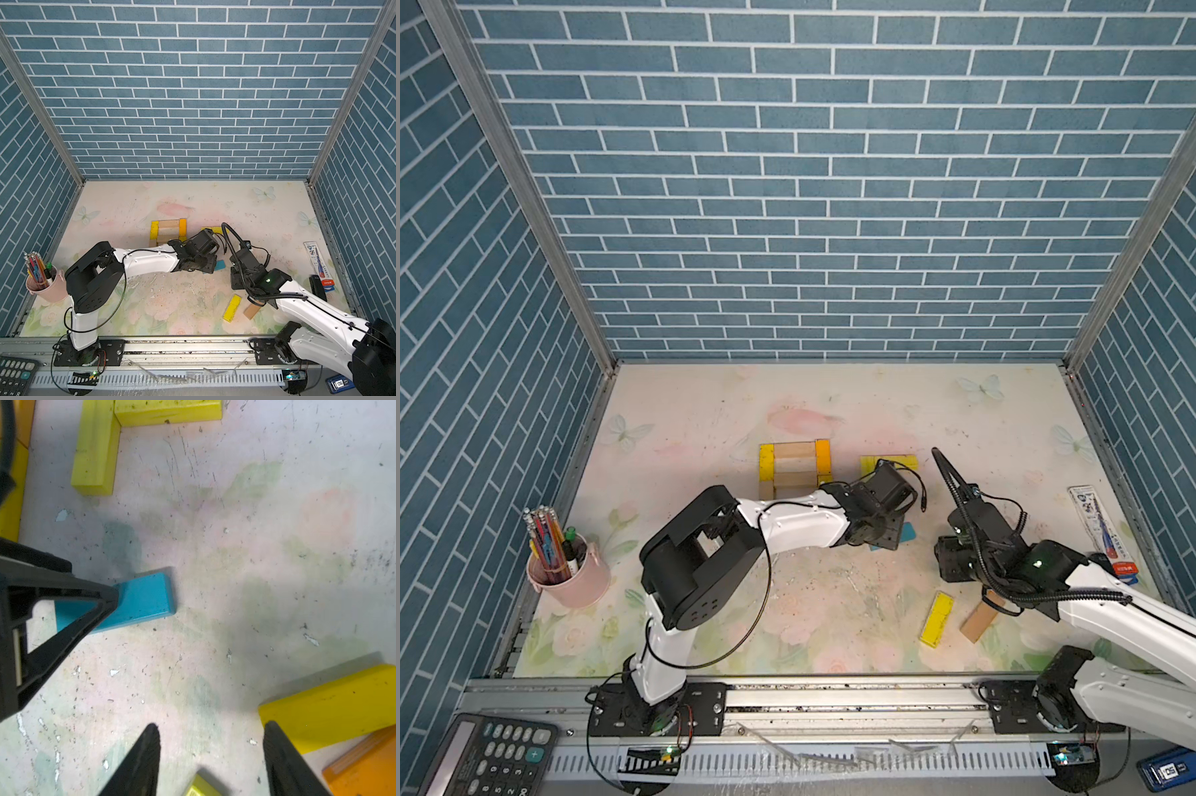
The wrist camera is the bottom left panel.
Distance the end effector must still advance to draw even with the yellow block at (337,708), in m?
0.038 m
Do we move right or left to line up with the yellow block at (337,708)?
Right
